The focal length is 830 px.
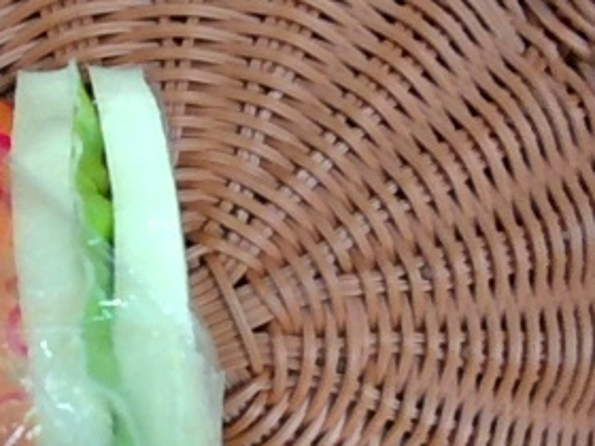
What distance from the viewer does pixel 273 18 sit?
190 millimetres

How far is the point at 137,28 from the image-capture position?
18.6cm

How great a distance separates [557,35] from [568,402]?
8.5cm

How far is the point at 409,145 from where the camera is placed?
0.644 feet

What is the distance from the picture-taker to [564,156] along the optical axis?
203 mm

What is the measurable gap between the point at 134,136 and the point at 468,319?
0.092m

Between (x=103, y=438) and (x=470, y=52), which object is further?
(x=470, y=52)

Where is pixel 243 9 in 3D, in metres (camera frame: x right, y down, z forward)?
(-0.013, -0.048, 0.189)

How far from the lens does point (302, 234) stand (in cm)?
19.5

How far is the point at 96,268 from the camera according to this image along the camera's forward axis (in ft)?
0.439

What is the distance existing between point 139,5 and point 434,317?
0.099m

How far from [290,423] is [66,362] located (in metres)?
0.084

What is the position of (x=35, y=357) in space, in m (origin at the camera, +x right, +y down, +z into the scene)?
(-0.041, 0.021, 0.123)

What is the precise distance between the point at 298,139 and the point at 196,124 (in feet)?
0.078

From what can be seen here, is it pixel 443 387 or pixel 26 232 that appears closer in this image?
pixel 26 232

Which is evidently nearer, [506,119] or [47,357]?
[47,357]

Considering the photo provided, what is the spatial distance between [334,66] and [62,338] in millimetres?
97

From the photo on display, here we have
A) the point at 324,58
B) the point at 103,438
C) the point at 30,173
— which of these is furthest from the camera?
the point at 324,58

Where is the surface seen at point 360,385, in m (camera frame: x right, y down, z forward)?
(0.014, 0.039, 0.199)

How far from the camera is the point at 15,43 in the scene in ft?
0.598

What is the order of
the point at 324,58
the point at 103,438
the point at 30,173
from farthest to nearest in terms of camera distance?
1. the point at 324,58
2. the point at 30,173
3. the point at 103,438

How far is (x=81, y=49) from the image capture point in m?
0.184

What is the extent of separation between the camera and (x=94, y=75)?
16.5cm
